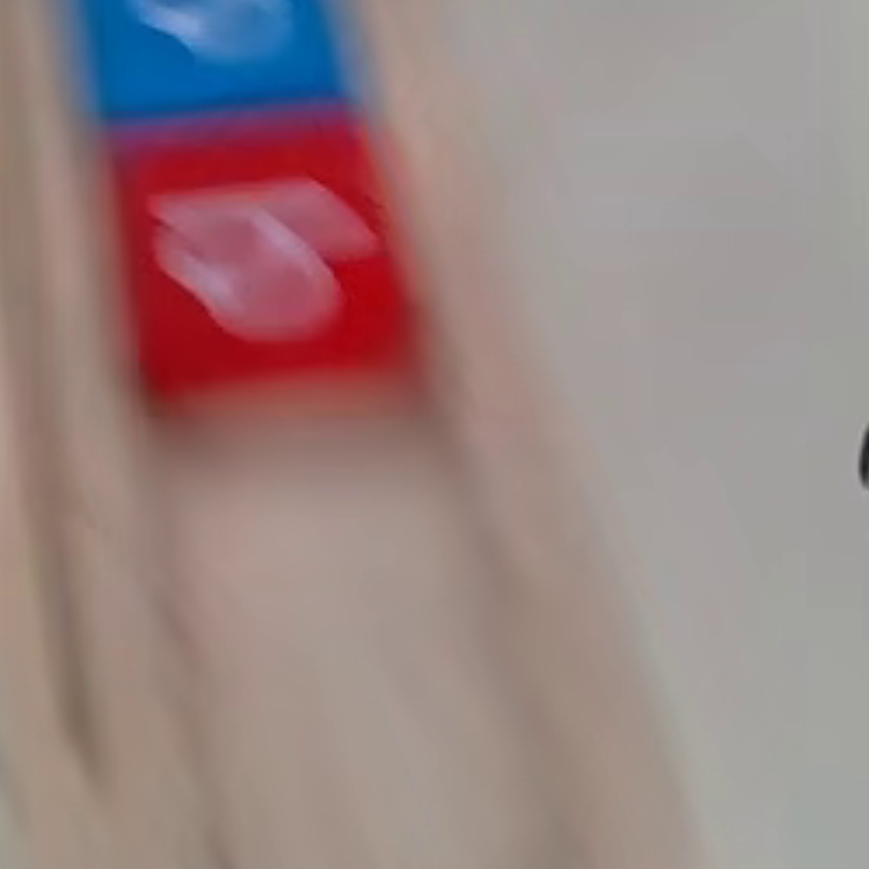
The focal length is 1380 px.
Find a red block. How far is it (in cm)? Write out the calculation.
Location: (258, 238)
Edges: (121, 270), (388, 241)
Size in the image = √((388 - 121)² + (270 - 241)²) = 269 px
Physical size ≈ 2.9 cm
Distance = focal length × physical size / size in the image = 1380 × 2.9 / 269 = 14.9 cm
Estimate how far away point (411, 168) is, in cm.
15.9
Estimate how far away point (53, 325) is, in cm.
14.8
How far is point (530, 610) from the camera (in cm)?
13.9
